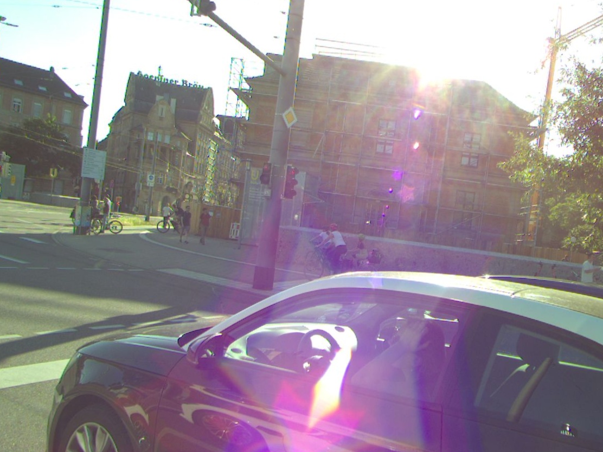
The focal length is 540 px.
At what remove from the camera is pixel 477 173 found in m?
36.3

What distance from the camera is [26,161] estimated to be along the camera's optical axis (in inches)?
3105

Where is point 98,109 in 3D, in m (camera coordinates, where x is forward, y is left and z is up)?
(25.65, 8.92, 5.00)

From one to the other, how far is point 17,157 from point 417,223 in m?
62.8

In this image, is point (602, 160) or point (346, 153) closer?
point (602, 160)

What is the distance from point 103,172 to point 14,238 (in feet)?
19.7

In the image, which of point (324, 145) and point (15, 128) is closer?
point (324, 145)

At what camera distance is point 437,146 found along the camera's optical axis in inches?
1412

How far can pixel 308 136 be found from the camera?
127 feet

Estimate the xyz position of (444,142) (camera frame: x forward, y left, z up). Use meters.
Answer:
(37.32, -10.24, 5.73)

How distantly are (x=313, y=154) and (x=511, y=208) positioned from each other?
14617mm

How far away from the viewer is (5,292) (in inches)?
368

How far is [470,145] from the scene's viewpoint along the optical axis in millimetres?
36906

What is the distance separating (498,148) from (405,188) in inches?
287

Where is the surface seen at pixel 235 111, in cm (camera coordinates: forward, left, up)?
(3789, 433, 756)

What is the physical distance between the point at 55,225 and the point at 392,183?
813 inches

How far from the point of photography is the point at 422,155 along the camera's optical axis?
36753 mm

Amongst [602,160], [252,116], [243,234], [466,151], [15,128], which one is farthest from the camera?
[15,128]

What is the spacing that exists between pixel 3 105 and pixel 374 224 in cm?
6980

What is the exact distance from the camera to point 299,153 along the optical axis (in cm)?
3867

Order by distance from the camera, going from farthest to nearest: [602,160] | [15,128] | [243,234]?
[15,128] → [243,234] → [602,160]

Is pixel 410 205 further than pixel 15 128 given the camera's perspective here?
No

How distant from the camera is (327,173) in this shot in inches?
1513
